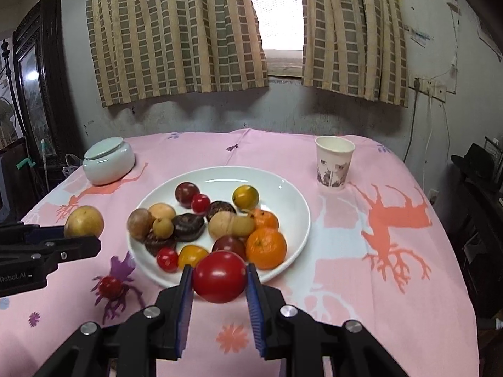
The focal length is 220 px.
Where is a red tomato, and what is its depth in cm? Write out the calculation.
Pixel: (220, 274)
Endpoints: (193, 276), (246, 276)
Apparent size = 246 - 193 = 53 px
Real size ≈ 2.8 cm
Distance from the camera = focal length · real size / apparent size = 220 · 2.8 / 53 = 11.6 cm
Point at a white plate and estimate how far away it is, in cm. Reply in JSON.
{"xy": [280, 198], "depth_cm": 33.3}
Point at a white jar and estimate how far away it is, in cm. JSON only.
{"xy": [110, 159], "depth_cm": 44.4}
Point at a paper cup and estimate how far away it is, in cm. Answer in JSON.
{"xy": [334, 151], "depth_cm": 29.8}
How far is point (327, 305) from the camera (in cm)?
20.3
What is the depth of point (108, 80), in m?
0.93
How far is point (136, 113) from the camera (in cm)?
109.8
